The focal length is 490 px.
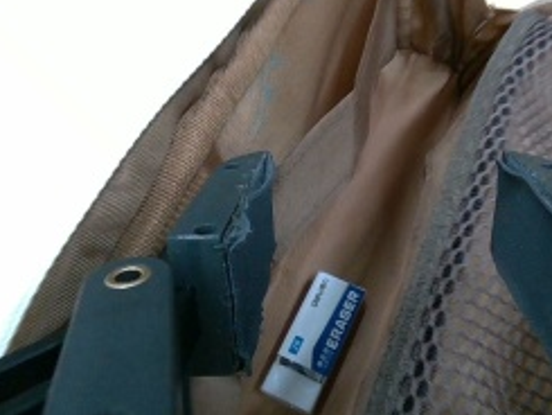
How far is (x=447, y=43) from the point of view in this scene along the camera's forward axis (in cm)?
19.5

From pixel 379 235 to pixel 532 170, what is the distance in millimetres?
94

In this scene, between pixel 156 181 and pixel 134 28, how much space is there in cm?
17.9

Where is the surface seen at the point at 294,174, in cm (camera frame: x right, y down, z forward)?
(0.5, -0.9, 13.9)

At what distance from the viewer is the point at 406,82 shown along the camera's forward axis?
20.5 centimetres

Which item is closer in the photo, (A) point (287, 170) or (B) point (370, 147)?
(A) point (287, 170)

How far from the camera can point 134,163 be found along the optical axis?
84mm

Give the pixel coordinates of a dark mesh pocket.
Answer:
[539,136]

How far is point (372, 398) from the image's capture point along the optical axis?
116mm

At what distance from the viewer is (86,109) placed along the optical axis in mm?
223

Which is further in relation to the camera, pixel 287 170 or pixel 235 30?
pixel 287 170

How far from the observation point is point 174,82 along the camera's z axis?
0.740 ft

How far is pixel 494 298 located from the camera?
0.118m

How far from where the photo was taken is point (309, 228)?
0.176 m

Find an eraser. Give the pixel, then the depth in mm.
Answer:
(316,341), 157 mm

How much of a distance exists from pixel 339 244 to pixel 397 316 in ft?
0.188

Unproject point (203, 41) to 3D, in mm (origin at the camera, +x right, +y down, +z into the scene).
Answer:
(-33, -77, 235)

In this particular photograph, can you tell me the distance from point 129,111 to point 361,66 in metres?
0.109
